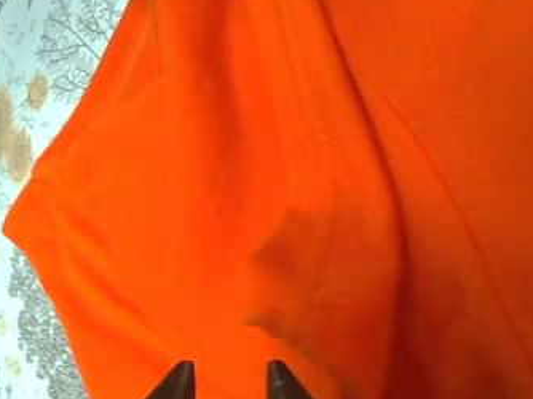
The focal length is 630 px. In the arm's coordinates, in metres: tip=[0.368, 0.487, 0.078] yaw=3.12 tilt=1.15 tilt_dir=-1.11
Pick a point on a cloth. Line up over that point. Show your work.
Cloth: pixel (410, 152)
Where the gripper would land: (328, 369)
Gap right in the picture ≈ 0.023 m
Gap up in the picture ≈ 0.059 m
Picture right, in the arm's axes = (cos(yaw), sin(yaw)) = (cos(3.12), sin(3.12)) = (-1.000, 0.022)
Picture up, in the arm's axes = (-sin(yaw), cos(yaw)) = (-0.022, -1.000)
Move = gap right * picture right + gap up * picture up = 0.023 * (-1.000, 0.022) + 0.059 * (-0.022, -1.000) = (-0.024, -0.058) m
New position = tip + move = (0.368, 0.487) + (-0.024, -0.058) = (0.344, 0.429) m
Distance to move = sqrt((-0.024)^2 + (-0.058)^2) = 0.063 m
Lined up before the move (within 0.02 m)? 0.063 >= 0.02, so no
